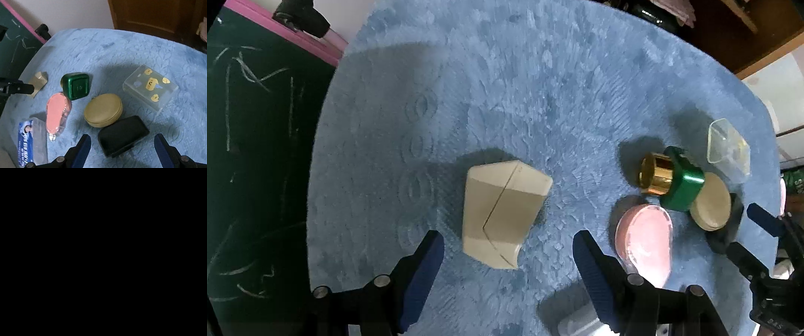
Operator: How far does the camera sit from the tin at x=103, y=110 (cm)?
Robot: About 14.6 centimetres.
Operator: Depth-wise, the point at x=158, y=112 or the point at x=47, y=27: which comes first?
Robot: I'd say the point at x=158, y=112.
Operator: Is it the case that the point at x=202, y=86 lies farther from the camera than the point at x=28, y=76? (yes/no)
Robot: No
Operator: How far off is the point at x=56, y=73 from whoever took this picture (cm)?
Robot: Estimated at 24.4 centimetres.
Operator: Is the point at x=153, y=165 at less than 20 centimetres from the camera? (yes/no)
Robot: Yes
Operator: The point at x=190, y=125 is how far from the camera (cm)?
Robot: Close to 11.3 centimetres.
